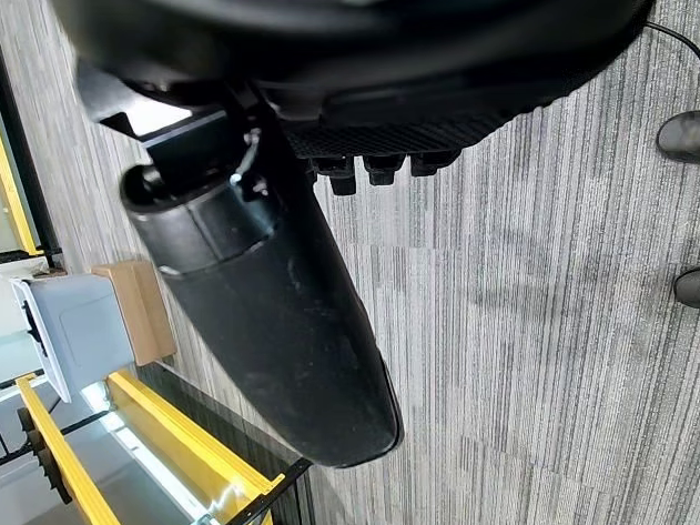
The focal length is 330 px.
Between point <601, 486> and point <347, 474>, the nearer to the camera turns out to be point <601, 486>.
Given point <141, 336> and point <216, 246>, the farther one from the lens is point <141, 336>.
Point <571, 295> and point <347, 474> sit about 91.3 cm from each other.
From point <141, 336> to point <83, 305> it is 31.3 cm.
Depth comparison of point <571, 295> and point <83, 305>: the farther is point <83, 305>.
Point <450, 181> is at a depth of 69.2 cm.
